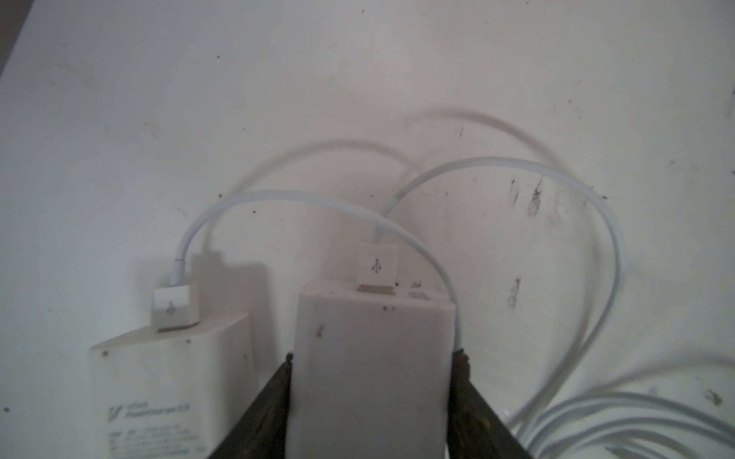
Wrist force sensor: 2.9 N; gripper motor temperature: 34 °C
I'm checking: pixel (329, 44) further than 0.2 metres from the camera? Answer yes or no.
no

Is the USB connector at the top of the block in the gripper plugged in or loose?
It is plugged into the block.

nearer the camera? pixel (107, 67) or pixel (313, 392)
pixel (313, 392)

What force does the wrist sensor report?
2.9 N

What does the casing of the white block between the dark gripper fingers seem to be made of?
Hard plastic

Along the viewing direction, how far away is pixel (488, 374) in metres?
0.102

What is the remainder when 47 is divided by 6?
5

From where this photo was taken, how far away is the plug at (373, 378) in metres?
0.075

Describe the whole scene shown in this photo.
Dark gripper fingers are around a white block with a USB cable attached, above a scuffed white surface. A second white block with printed text and its own USB connector is at the lower left. More white cable lies in loops at the lower right.

